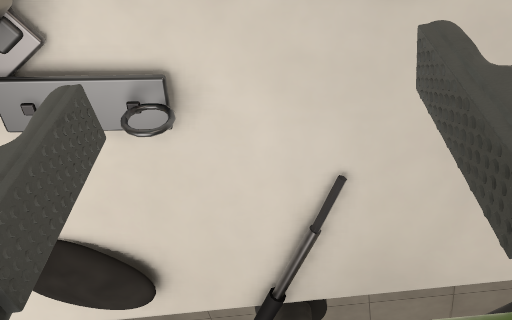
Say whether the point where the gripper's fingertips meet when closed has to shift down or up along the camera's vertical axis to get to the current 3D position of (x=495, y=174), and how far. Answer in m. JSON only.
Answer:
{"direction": "down", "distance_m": 0.026}

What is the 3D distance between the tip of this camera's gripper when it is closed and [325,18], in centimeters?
23.3

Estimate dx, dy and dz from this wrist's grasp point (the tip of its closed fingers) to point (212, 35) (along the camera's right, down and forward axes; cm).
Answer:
(-3.2, -7.7, 21.8)

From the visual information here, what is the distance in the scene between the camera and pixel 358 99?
0.396 metres

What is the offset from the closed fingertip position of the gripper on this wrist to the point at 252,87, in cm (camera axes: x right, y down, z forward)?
(-0.1, -3.9, 24.6)

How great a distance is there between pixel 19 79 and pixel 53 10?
0.218 ft

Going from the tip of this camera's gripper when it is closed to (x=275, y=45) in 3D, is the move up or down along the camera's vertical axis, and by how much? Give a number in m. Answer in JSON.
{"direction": "up", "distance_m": 0.070}

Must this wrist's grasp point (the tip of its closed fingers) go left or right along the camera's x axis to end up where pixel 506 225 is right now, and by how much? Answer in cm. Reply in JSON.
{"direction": "right", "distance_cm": 5.0}

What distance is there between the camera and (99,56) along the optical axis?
1.231 ft

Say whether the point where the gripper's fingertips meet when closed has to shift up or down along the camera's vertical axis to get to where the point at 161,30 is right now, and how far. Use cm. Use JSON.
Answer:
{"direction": "up", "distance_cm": 8.0}

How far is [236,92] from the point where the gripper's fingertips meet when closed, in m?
0.252

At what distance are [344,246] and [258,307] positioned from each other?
243mm

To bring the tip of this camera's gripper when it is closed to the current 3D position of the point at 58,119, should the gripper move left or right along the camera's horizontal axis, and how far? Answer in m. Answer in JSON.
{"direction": "left", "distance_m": 0.054}

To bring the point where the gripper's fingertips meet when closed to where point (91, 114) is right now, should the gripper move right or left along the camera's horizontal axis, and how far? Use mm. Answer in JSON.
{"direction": "left", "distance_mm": 51}

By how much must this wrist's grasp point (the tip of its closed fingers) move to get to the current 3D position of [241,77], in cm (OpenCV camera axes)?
(-1.0, -4.7, 24.1)

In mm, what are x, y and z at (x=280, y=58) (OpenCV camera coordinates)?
(20, -84, 374)

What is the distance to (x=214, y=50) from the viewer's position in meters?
0.370

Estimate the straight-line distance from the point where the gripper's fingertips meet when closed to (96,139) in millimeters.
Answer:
53

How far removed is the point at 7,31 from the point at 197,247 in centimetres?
28.9

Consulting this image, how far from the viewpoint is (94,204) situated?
18.84 inches
